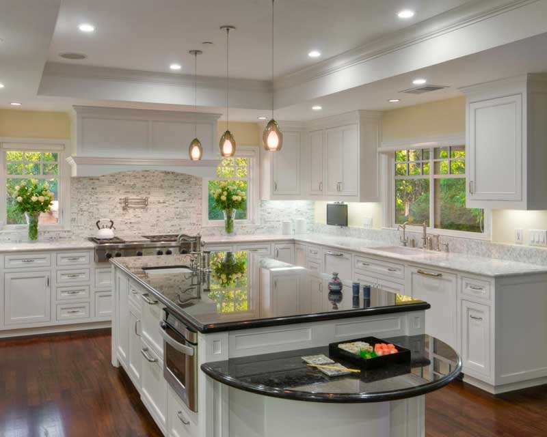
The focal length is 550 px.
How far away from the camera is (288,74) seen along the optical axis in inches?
229

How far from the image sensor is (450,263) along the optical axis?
15.2 ft

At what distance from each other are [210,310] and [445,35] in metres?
2.57

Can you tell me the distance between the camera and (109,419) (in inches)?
149

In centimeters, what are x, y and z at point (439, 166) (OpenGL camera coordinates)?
(174, 55, -578)

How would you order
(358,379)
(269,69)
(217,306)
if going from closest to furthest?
(358,379) → (217,306) → (269,69)

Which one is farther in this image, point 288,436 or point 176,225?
point 176,225

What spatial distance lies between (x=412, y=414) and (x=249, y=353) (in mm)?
823

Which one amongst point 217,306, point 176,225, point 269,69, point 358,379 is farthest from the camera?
point 176,225

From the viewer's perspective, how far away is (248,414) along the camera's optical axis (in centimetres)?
248

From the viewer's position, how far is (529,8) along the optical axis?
3258mm

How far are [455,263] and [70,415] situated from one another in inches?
126

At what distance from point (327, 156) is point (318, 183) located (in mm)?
419

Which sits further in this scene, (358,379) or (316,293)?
(316,293)

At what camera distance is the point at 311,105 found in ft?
19.6

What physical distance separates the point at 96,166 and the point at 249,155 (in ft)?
7.36

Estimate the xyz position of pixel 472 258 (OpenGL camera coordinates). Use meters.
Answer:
(1.79, -0.36, -4.96)

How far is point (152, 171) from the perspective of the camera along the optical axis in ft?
23.4

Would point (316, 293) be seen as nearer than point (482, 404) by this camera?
Yes

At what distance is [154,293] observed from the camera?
3.31 metres

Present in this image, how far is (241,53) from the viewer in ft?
16.3

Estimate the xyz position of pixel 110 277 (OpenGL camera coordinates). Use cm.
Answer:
(-187, -68, -633)

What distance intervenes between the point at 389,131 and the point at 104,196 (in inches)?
141
